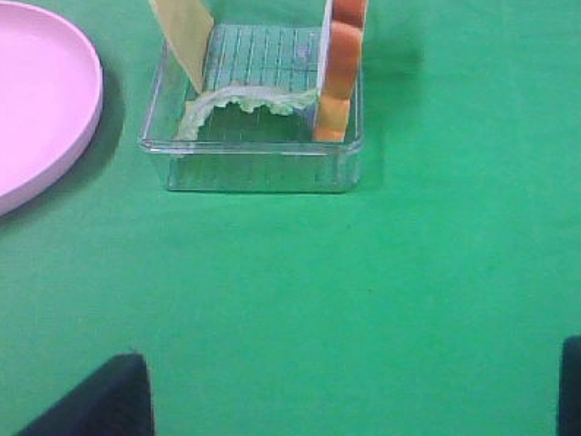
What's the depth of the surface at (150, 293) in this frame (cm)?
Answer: 41.9 cm
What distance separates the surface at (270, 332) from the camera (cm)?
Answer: 39.9 cm
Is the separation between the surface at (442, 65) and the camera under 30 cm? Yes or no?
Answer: no
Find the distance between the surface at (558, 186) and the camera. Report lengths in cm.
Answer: 45.6 cm
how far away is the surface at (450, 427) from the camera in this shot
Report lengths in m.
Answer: 0.360 m
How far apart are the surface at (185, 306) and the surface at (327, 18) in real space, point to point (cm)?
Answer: 19.1 cm
